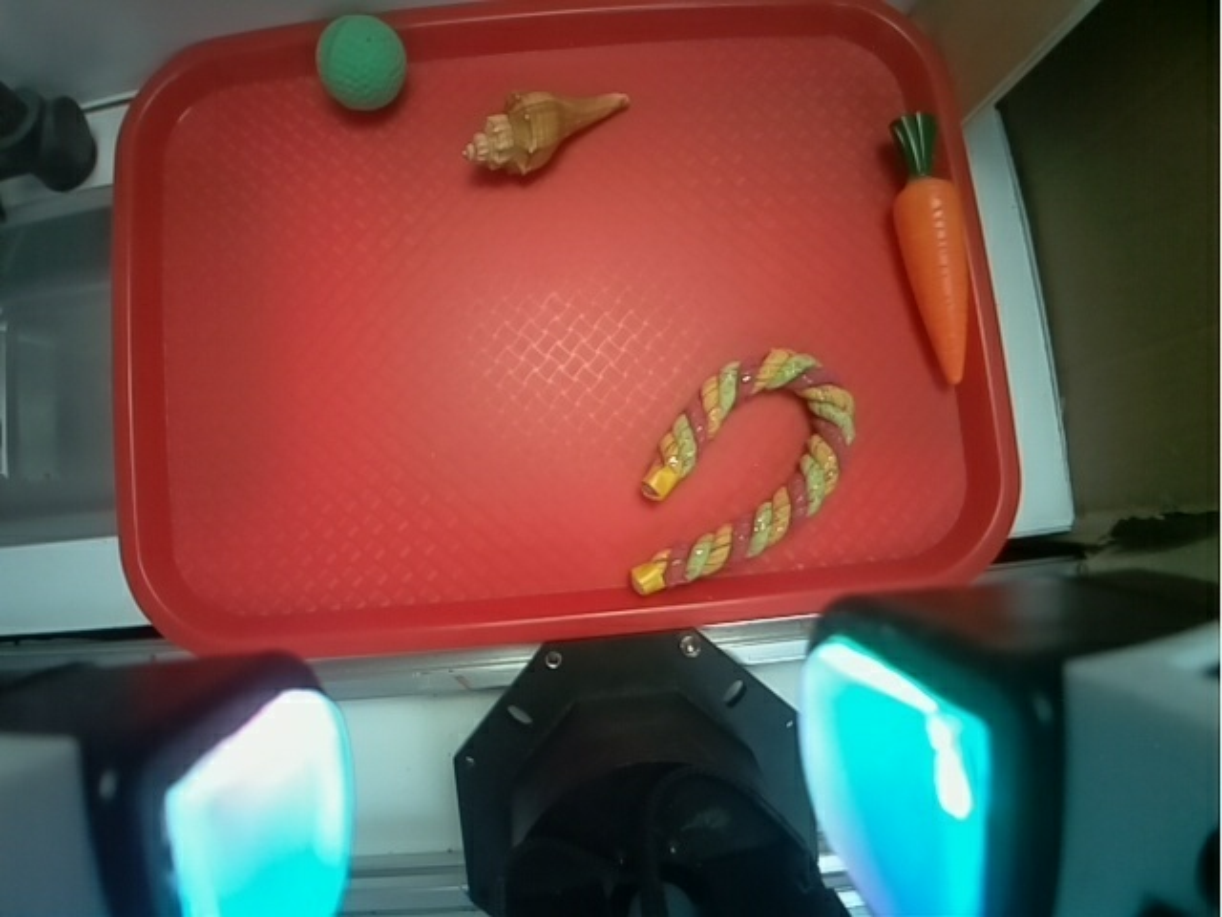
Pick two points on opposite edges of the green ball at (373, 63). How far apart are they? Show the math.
Real size ≈ 4.0 cm
Opposite edges: (317, 63), (405, 63)
Size in pixels = 405 − 317 = 88 px
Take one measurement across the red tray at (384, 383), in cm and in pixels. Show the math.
Real size ≈ 40.7 cm
Opposite edges: (115, 361), (987, 273)
Size in pixels = √((987 − 115)² + (361 − 273)²) = 876 px
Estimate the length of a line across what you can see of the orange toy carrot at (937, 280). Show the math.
Real size ≈ 12.8 cm
Opposite edges: (913, 113), (952, 384)
Size in pixels = √((952 − 913)² + (384 − 113)²) = 274 px
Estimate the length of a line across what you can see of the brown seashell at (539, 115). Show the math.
Real size ≈ 2.8 cm
Opposite edges: (523, 93), (560, 146)
Size in pixels = √((560 − 523)² + (146 − 93)²) = 65 px
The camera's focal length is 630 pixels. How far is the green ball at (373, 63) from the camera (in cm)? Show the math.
Depth = focal length × real size / size in pixels = 630 × 4.0 / 88 = 28.6 cm
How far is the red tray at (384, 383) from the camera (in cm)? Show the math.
Depth = focal length × real size / size in pixels = 630 × 40.7 / 876 = 29.3 cm
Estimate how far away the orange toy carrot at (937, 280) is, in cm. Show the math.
Depth = focal length × real size / size in pixels = 630 × 12.8 / 274 = 29.4 cm
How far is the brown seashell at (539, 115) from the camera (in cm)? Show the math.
Depth = focal length × real size / size in pixels = 630 × 2.8 / 65 = 27.1 cm
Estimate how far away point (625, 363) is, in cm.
29.3
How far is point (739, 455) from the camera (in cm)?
29.0
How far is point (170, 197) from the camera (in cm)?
29.7
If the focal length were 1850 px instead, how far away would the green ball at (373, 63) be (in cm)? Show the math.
Depth = focal length × real size / size in pixels = 1850 × 4.0 / 88 = 84.1 cm
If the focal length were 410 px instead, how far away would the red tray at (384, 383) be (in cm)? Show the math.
Depth = focal length × real size / size in pixels = 410 × 40.7 / 876 = 19.0 cm
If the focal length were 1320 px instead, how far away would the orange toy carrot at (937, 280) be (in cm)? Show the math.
Depth = focal length × real size / size in pixels = 1320 × 12.8 / 274 = 61.7 cm
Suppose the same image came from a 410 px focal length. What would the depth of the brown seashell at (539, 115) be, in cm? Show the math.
Depth = focal length × real size / size in pixels = 410 × 2.8 / 65 = 17.7 cm
